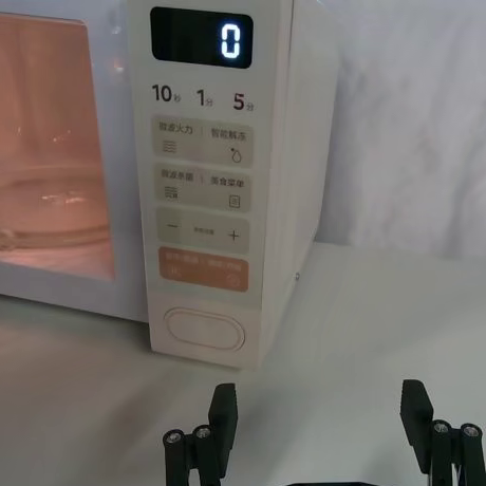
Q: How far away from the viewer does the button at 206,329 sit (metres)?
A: 0.278 m
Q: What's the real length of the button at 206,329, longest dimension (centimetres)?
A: 5.5 cm
